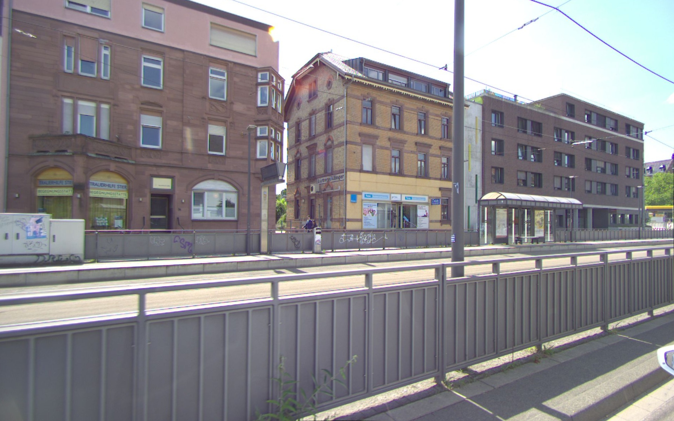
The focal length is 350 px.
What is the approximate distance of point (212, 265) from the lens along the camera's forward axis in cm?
1017

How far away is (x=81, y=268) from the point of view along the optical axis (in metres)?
8.69

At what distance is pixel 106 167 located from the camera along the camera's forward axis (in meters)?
18.6

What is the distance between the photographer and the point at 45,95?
697 inches

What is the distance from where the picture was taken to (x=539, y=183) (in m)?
41.1

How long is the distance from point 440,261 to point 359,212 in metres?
15.6

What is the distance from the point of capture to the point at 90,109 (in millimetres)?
19132

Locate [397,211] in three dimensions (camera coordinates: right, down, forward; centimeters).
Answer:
(597, -14, 3559)

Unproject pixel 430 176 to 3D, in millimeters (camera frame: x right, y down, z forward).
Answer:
(8422, -3283, 31963)

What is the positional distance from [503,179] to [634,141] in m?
34.9

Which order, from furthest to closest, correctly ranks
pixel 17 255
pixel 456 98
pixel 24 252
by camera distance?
1. pixel 24 252
2. pixel 17 255
3. pixel 456 98

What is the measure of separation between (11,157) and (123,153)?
4.73 metres

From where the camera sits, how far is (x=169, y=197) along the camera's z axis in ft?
71.8

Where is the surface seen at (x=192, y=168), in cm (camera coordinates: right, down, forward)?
(-907, -264, 2124)

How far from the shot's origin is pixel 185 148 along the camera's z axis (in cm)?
2107

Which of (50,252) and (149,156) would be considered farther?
(149,156)

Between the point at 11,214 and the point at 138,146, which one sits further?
the point at 138,146

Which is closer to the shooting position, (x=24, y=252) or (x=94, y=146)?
(x=24, y=252)

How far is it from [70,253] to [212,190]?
18.5 meters

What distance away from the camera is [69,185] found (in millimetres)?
17872

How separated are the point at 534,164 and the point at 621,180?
23.6 meters

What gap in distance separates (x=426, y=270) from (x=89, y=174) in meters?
17.7

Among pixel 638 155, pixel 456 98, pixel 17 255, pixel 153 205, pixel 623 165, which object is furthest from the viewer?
pixel 623 165
